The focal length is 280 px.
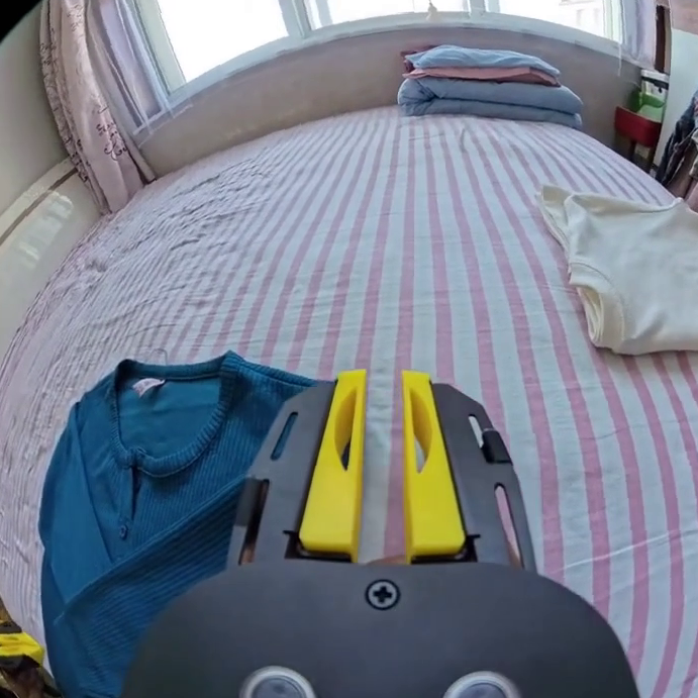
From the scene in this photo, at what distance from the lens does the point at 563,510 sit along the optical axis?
0.496 ft

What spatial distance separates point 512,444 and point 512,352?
9.3 centimetres

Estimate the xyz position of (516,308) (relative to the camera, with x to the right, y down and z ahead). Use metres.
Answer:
(0.179, -0.048, 0.272)

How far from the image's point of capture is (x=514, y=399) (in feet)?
0.712

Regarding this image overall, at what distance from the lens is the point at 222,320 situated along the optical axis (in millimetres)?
392

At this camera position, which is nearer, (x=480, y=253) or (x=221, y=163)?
(x=480, y=253)

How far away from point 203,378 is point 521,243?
17.77 inches

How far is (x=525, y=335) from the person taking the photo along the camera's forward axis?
0.818 feet

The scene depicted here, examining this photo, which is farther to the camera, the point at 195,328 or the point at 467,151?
the point at 467,151

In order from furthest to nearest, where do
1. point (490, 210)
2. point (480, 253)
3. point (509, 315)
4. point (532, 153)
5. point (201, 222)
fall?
1. point (201, 222)
2. point (532, 153)
3. point (490, 210)
4. point (480, 253)
5. point (509, 315)

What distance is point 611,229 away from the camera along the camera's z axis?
273 mm

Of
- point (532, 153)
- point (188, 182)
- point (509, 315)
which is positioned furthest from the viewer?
point (188, 182)

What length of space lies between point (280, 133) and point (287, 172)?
779 millimetres

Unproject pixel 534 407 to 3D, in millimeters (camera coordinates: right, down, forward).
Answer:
(160, 48, 207)

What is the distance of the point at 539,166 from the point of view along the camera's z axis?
44.8 cm

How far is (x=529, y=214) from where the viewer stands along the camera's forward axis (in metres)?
0.362

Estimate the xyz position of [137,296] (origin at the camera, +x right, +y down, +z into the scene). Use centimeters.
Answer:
(-49.0, -13.0, 56.0)

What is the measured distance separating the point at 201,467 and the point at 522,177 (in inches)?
27.17

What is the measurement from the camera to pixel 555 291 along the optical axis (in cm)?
27.1

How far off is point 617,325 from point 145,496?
537 millimetres

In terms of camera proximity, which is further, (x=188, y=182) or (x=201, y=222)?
(x=188, y=182)

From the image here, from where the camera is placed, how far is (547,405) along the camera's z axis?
20.3 cm

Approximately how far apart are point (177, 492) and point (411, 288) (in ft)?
1.143
